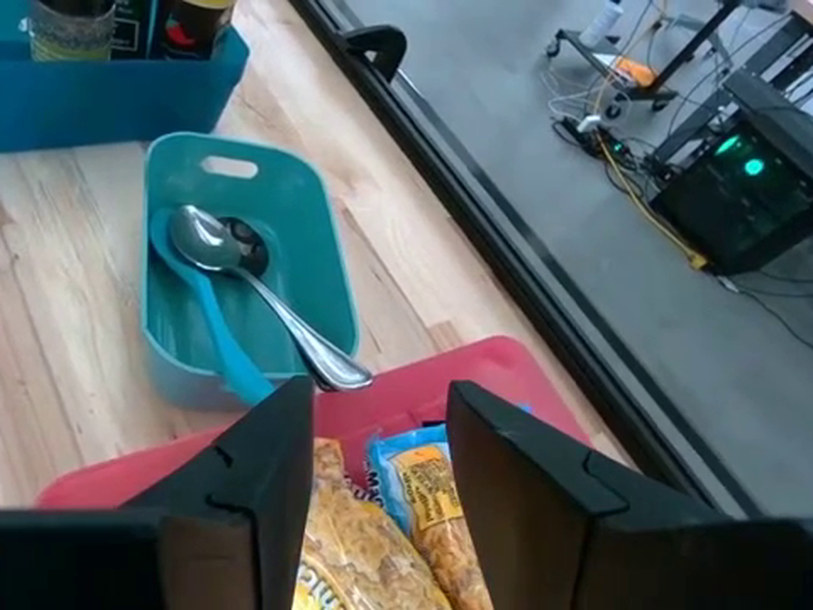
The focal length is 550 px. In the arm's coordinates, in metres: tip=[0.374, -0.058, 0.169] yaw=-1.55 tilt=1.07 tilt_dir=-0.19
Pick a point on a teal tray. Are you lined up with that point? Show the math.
Teal tray: pixel (276, 200)
Spot straight below the gripper: (211, 589)
Gap right in the image ≈ 0.005 m
Gap up in the image ≈ 0.223 m
Image right, in the arm's axes = (cos(yaw), sin(yaw)) = (cos(-1.55), sin(-1.55)) = (0.021, -1.000)
Image up, in the arm's axes = (-sin(yaw), cos(yaw)) = (1.000, 0.021)
Move = gap right · image right + gap up · image up = 0.005 · (0.021, -1.000) + 0.223 · (1.000, 0.021) = (0.223, 0.000) m
New position = tip + move = (0.374, -0.058) + (0.223, 0.000) = (0.597, -0.058) m
Distance to move = √(0.223² + 0.000²) = 0.223 m
Lined up (within 0.02 m)? 0.223 ≥ 0.02, so no
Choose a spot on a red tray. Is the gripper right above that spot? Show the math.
Red tray: pixel (387, 409)
Spot straight below the gripper: (211, 589)
Gap right in the image ≈ 0.071 m
Gap up in the image ≈ 0.082 m
Image right, in the arm's axes = (cos(yaw), sin(yaw)) = (cos(-1.55), sin(-1.55)) = (0.021, -1.000)
Image up, in the arm's axes = (-sin(yaw), cos(yaw)) = (1.000, 0.021)
Move = gap right · image right + gap up · image up = 0.071 · (0.021, -1.000) + 0.082 · (1.000, 0.021) = (0.083, -0.069) m
New position = tip + move = (0.374, -0.058) + (0.083, -0.069) = (0.457, -0.127) m
Distance to move = √(0.083² + (-0.069)²) = 0.108 m
Lined up (within 0.02 m)? 0.108 ≥ 0.02, so no
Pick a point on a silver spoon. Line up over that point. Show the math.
Silver spoon: pixel (202, 238)
Spot straight below the gripper: (211, 589)
Gap right in the image ≈ -0.036 m
Gap up in the image ≈ 0.184 m
Image right, in the arm's axes = (cos(yaw), sin(yaw)) = (cos(-1.55), sin(-1.55)) = (0.021, -1.000)
Image up, in the arm's axes = (-sin(yaw), cos(yaw)) = (1.000, 0.021)
Move = gap right · image right + gap up · image up = -0.036 · (0.021, -1.000) + 0.184 · (1.000, 0.021) = (0.183, 0.040) m
New position = tip + move = (0.374, -0.058) + (0.183, 0.040) = (0.557, -0.018) m
Distance to move = √(0.183² + 0.040²) = 0.187 m
Lined up already (within 0.02 m)? 0.187 ≥ 0.02, so no
